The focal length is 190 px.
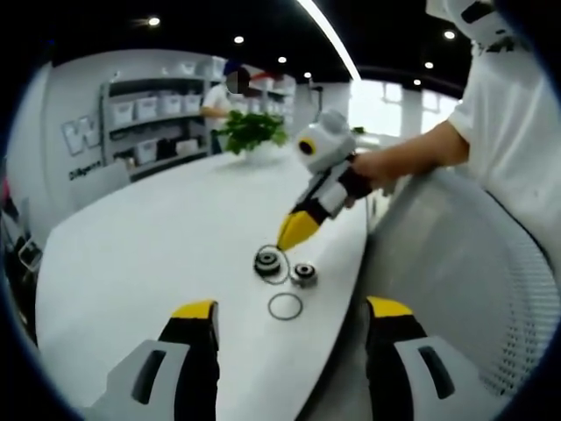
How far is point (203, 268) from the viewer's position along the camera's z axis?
0.918ft

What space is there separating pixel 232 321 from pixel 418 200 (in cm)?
33.7

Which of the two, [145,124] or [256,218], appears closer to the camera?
[256,218]

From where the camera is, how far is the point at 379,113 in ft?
12.85

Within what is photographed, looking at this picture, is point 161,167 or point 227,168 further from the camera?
point 161,167

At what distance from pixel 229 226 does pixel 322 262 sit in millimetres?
219

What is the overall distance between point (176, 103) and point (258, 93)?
2.00 meters

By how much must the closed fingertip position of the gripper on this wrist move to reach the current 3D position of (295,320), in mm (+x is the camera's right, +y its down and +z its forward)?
(8, 71, 87)

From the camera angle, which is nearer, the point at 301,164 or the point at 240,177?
the point at 240,177

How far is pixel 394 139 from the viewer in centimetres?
397.0

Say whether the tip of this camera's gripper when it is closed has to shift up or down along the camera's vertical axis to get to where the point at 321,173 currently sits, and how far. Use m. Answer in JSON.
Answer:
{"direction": "up", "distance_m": 0.119}

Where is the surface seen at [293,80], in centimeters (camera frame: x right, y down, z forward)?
(17.3, -358.4, 403.0)

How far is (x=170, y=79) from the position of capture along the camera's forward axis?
1486mm

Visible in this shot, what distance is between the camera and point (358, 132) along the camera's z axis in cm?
362.1

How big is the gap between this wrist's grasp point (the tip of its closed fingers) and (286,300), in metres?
0.13

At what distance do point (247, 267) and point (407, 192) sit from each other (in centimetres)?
31.9

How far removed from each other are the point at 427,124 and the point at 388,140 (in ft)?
4.12

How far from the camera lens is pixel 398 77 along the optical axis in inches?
127.29

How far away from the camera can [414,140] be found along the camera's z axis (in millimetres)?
244

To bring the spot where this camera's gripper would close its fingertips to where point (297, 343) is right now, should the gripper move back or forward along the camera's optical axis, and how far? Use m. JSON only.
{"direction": "forward", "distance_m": 0.059}

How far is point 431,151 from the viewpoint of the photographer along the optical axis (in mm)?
225

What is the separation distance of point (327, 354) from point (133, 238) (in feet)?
1.55

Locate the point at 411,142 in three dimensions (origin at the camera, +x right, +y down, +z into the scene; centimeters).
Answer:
(21.1, -12.2, 24.6)

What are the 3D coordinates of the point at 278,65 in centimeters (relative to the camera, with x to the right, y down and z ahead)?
(-21.5, -382.6, 364.4)

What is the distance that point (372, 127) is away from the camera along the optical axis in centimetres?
414.9

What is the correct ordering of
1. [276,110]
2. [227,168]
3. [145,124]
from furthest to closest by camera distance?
[276,110] > [145,124] > [227,168]

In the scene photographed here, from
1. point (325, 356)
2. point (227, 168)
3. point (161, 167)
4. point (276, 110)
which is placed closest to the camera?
point (325, 356)
